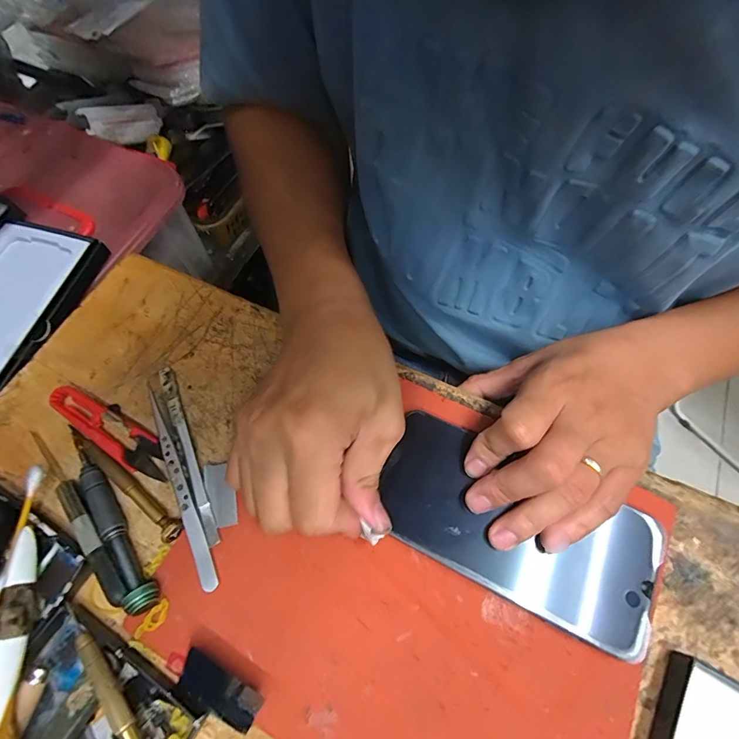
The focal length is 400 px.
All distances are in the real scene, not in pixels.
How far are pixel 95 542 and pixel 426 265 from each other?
27.3 centimetres

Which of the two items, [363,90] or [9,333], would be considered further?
[9,333]

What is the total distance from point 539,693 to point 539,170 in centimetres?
27.8

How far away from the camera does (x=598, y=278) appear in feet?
0.943

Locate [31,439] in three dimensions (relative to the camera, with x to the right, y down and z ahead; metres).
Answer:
(-0.226, 0.047, 0.265)

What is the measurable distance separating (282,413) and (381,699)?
155 mm

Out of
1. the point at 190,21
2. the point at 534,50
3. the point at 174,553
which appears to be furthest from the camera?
the point at 190,21

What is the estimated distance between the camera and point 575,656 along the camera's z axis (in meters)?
0.208

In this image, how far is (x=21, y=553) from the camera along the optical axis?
0.220 metres

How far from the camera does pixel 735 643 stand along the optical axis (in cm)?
21.3

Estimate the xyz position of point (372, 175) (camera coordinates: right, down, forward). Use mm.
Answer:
(2, -128, 263)

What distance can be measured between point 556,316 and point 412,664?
0.255 meters

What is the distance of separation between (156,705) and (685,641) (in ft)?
0.920

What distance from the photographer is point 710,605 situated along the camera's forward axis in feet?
0.724

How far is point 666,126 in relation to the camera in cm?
19.0

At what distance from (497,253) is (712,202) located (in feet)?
0.398

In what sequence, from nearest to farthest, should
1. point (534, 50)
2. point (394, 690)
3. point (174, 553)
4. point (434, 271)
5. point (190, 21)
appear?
point (534, 50) → point (394, 690) → point (174, 553) → point (434, 271) → point (190, 21)

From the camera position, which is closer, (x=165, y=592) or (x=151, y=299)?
(x=165, y=592)

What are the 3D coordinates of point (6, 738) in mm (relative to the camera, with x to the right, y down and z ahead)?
(-165, 167, 180)

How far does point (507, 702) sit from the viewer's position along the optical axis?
0.201m

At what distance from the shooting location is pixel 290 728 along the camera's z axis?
7.88 inches

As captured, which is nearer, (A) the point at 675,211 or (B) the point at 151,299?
(A) the point at 675,211

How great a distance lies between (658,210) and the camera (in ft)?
0.730
